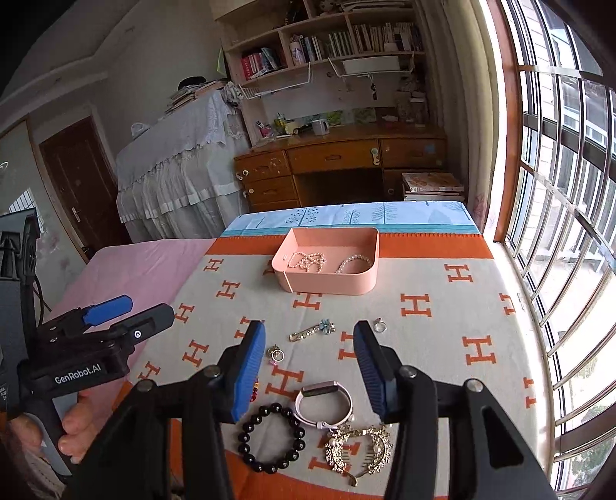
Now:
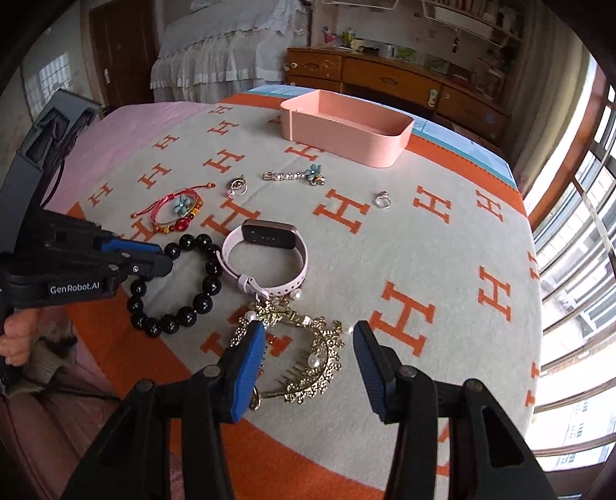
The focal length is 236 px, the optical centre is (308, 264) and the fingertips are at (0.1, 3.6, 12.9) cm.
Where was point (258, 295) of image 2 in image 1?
[331, 429]
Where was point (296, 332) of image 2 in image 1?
[360, 438]
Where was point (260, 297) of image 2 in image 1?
[332, 429]
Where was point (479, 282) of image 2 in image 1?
[464, 350]
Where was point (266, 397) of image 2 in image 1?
[358, 476]
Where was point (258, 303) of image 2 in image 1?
[332, 433]
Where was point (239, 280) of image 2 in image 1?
[317, 426]
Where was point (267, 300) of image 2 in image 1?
[337, 429]
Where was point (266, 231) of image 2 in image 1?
[317, 389]
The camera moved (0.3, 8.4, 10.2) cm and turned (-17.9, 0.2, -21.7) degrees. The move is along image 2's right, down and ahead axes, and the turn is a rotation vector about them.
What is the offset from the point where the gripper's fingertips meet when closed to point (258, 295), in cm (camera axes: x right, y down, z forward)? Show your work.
Same point in image 1: (331, 429)
Lens distortion: too large to triangulate
Depth ≈ 15.9 cm
Right of the camera = (x - centre x) × depth / focal length = (258 - 308) × 15.9 / 236 = -3.4 cm
Down from the camera = (y - centre y) × depth / focal length = (295 - 264) × 15.9 / 236 = 2.1 cm
Offset = (right, down, depth) - fingertips = (-3.4, 2.1, 15.9) - (0.1, 3.6, 12.9) = (-3.5, -1.5, 3.0) cm
Between the fingers? no
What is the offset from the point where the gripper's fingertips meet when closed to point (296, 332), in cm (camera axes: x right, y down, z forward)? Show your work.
Same point in image 1: (360, 438)
Lens distortion: too large to triangulate
Depth ≈ 15.6 cm
Right of the camera = (x - centre x) × depth / focal length = (296 - 308) × 15.6 / 236 = -0.8 cm
Down from the camera = (y - centre y) × depth / focal length = (332 - 264) × 15.6 / 236 = 4.5 cm
Offset = (right, down, depth) - fingertips = (-0.8, 4.5, 15.6) - (0.1, 3.6, 12.9) = (-0.9, 0.9, 2.7) cm
Between the fingers? no
